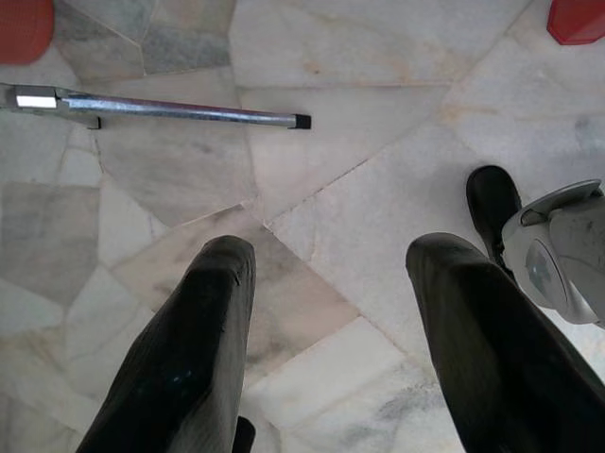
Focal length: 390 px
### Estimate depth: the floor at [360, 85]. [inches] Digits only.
24.2

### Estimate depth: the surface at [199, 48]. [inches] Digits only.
25.6

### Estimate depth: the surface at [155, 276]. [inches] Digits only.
29.7

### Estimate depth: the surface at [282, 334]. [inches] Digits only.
28.3

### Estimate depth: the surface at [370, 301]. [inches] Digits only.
26.4

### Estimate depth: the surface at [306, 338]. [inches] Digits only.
27.9

